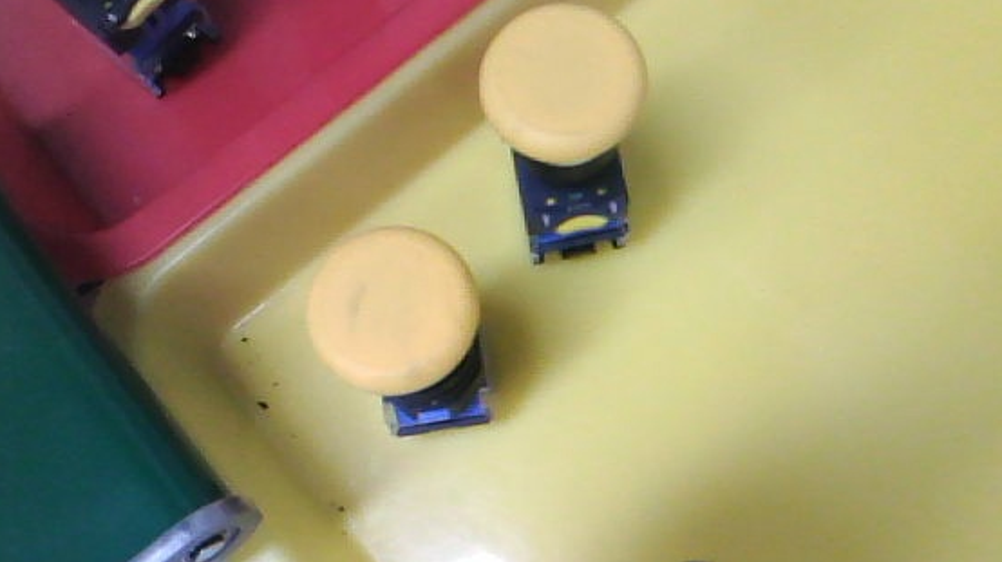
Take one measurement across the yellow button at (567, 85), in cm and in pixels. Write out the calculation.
True size ≈ 3.8 cm
Edges: (489, 46), (634, 119)
Size in pixels = √((634 - 489)² + (119 - 46)²) = 162 px
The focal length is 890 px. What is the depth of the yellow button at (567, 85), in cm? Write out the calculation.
Depth = focal length · true size / size in pixels = 890 · 3.8 / 162 = 20.9 cm
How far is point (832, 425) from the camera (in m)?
0.258
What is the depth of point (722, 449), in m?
0.258
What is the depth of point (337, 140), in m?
0.255
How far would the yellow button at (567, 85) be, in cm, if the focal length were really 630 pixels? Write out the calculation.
Depth = focal length · true size / size in pixels = 630 · 3.8 / 162 = 14.8 cm
